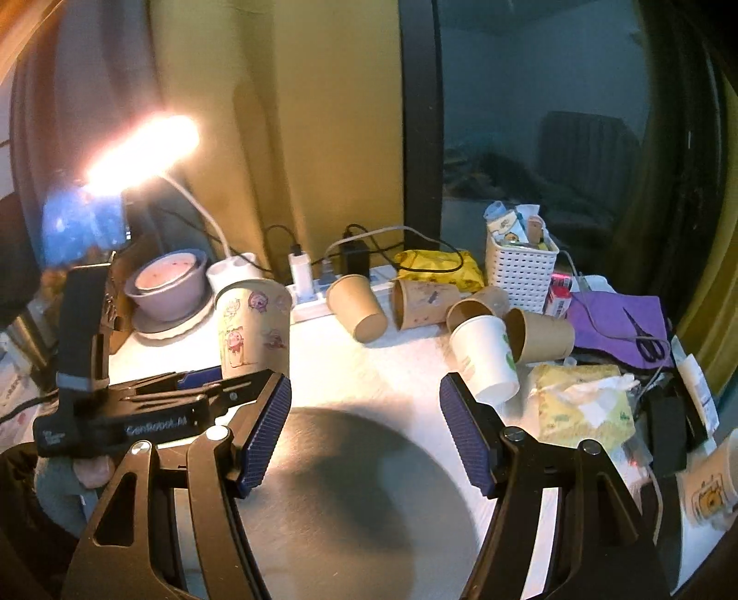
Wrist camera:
What's the z-distance of the grey bowl at (165, 291) from the camera in inches?
~14.2 inches
delta depth the white cup at (485, 360) vs the round grey tray at (351, 499) in inches?
~2.3 inches
Please give distance of the white basket at (521, 273) from the white cup at (485, 360). Give it in inches.
~6.7 inches
Which one is more in the foreground, the surface at (297, 319) or the white basket at (521, 273)?
the white basket at (521, 273)
From where the camera stands, is the surface at (394, 526) or the surface at (442, 77) closer?
the surface at (394, 526)
please estimate depth for the brown cup at (358, 307)
Give it in inches.
~14.7 inches
Find the distance between the brown cup at (358, 307) and the round grey tray at (351, 499). Give it in inches.
~9.2 inches
